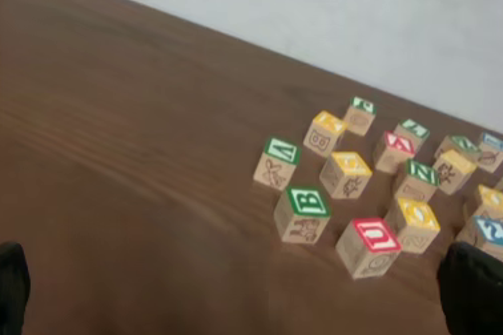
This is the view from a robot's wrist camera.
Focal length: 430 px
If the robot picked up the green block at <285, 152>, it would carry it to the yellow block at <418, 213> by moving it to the right in the frame.
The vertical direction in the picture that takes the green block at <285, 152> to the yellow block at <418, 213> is down.
